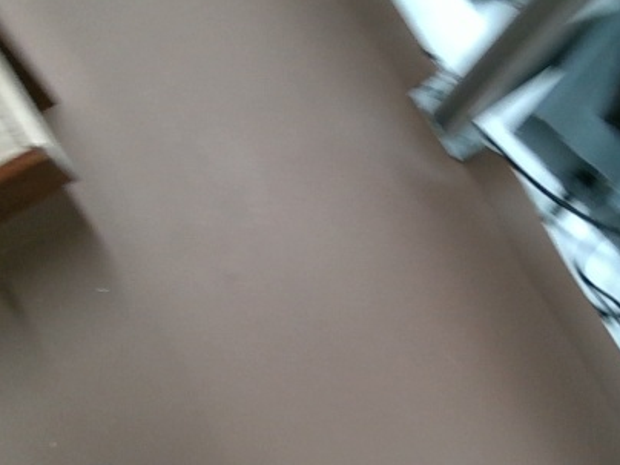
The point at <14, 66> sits 49.7 centimetres from the camera.
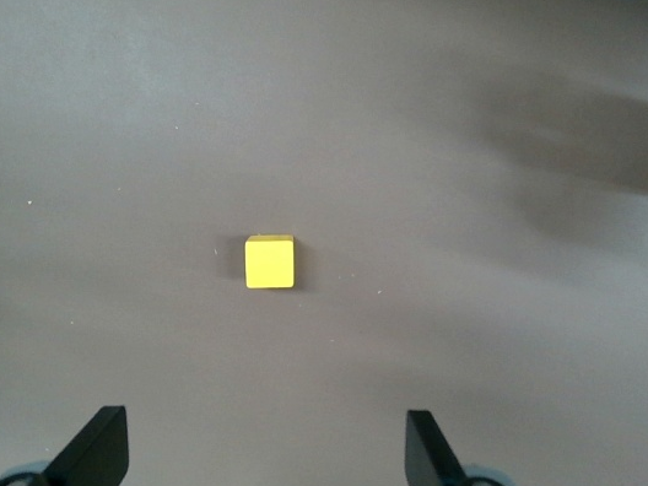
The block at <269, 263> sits 49.2 centimetres from the camera.
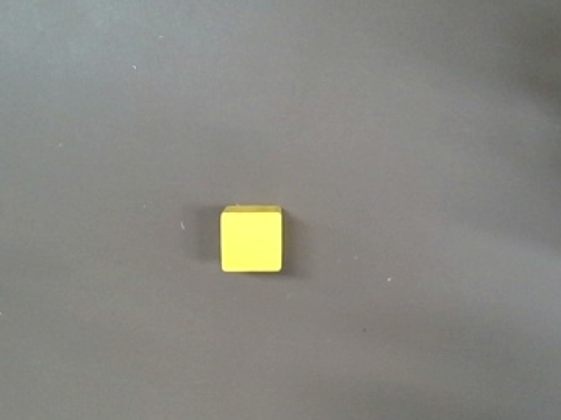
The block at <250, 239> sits 49.5 centimetres from the camera.
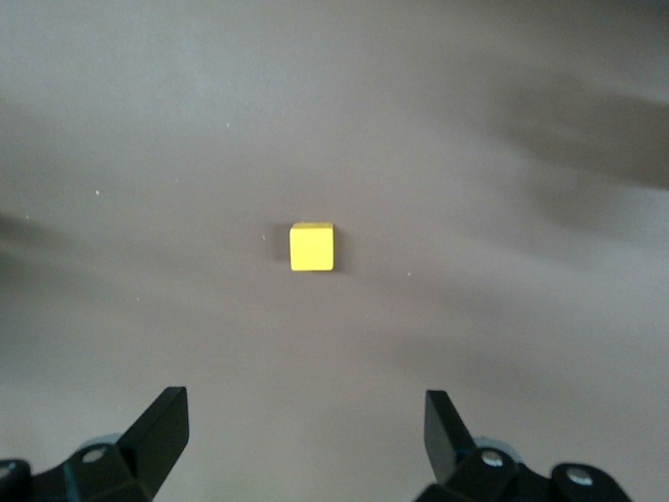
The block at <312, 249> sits 47.0 centimetres from the camera.
